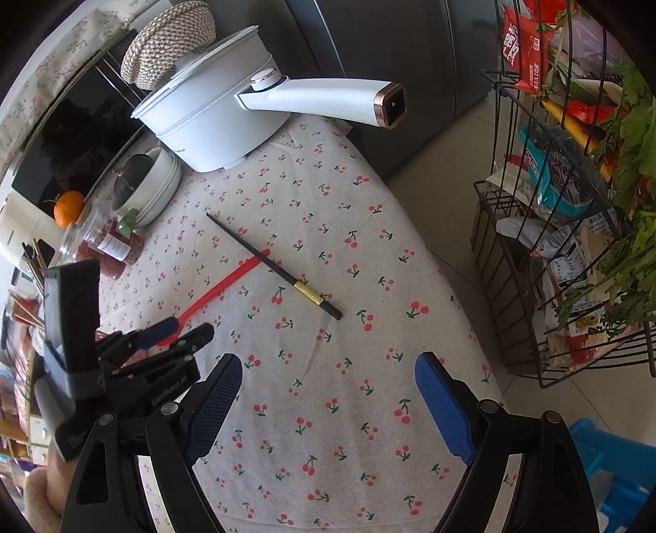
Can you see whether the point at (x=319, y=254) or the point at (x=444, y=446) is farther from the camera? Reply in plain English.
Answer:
Looks like the point at (x=319, y=254).
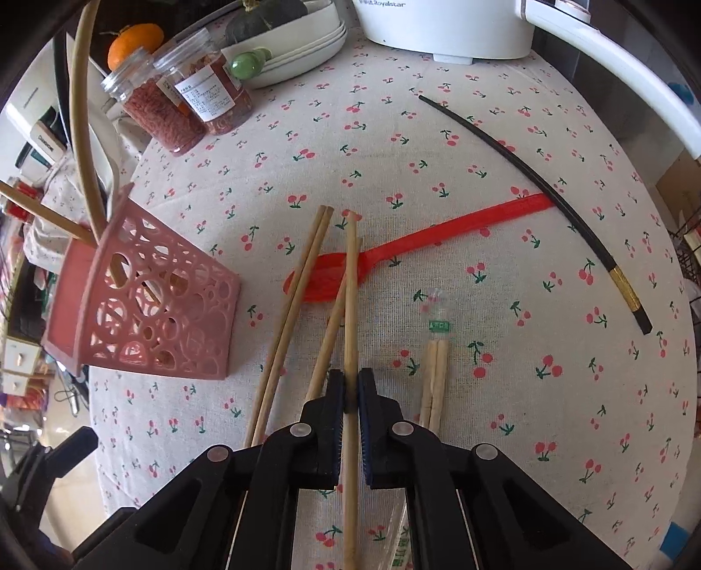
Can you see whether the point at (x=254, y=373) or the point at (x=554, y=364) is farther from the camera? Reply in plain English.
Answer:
Looks like the point at (x=254, y=373).
